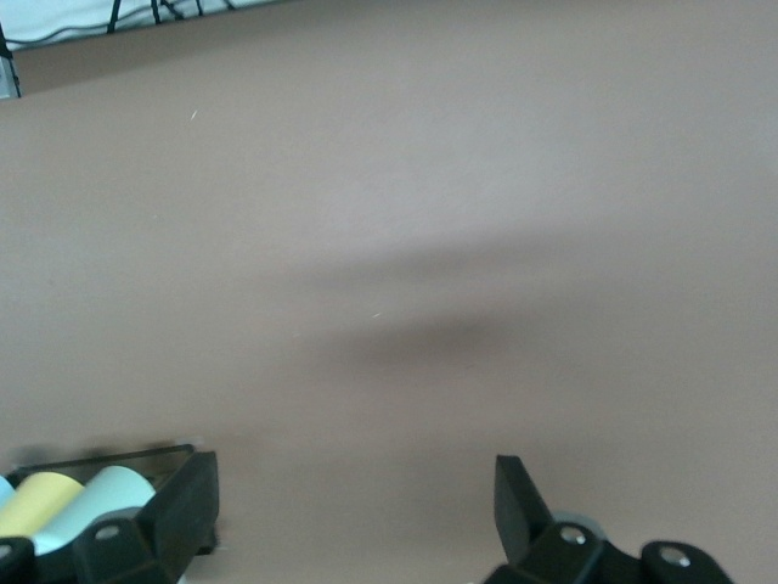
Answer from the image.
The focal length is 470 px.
fingertip distance (the yellow cup at (44,493)): 43.6 cm
